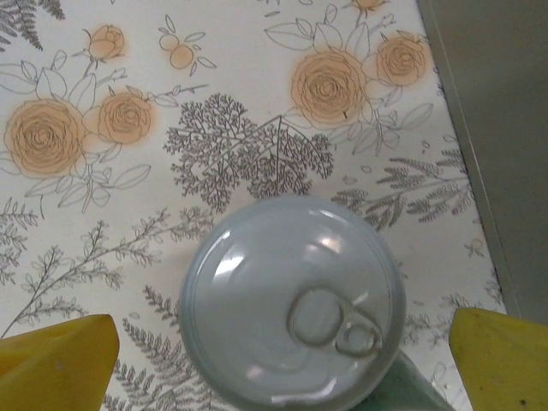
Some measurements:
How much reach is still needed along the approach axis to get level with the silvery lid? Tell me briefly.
Close to 0.6 inches.
